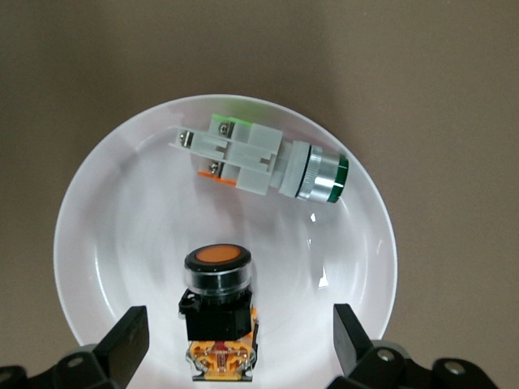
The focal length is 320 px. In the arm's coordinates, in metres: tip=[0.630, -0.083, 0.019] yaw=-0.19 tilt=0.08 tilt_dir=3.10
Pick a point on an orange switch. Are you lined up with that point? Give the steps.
Orange switch: at (218, 312)
Going straight down, the gripper lands at: (240, 309)
Gap right in the image ≈ -0.010 m
Gap up in the image ≈ 0.002 m
Image right, in the arm's axes = (cos(yaw), sin(yaw)) = (cos(-0.19), sin(-0.19)) = (0.982, -0.189)
Image up, in the arm's axes = (-sin(yaw), cos(yaw)) = (0.189, 0.982)
Move = gap right × image right + gap up × image up = -0.010 × (0.982, -0.189) + 0.002 × (0.189, 0.982) = (-0.009, 0.004) m
Target = tip + move = (0.630, -0.083) + (-0.009, 0.004) = (0.621, -0.079) m
Distance to move = √((-0.009)² + 0.004²) = 0.010 m
Lined up (within 0.02 m)? 0.010 < 0.02, so yes
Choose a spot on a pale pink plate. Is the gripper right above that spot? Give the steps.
Pale pink plate: at (98, 178)
Going straight down, the gripper lands at: (240, 309)
Gap right in the image ≈ -0.078 m
Gap up in the image ≈ 0.068 m
Image right, in the arm's axes = (cos(yaw), sin(yaw)) = (cos(-0.19), sin(-0.19)) = (0.982, -0.189)
Image up, in the arm's axes = (-sin(yaw), cos(yaw)) = (0.189, 0.982)
Move = gap right × image right + gap up × image up = -0.078 × (0.982, -0.189) + 0.068 × (0.189, 0.982) = (-0.064, 0.082) m
Target = tip + move = (0.630, -0.083) + (-0.064, 0.082) = (0.566, -0.001) m
Distance to move = √((-0.064)² + 0.082²) = 0.104 m
Lined up (within 0.02 m)? 0.104 ≥ 0.02, so no
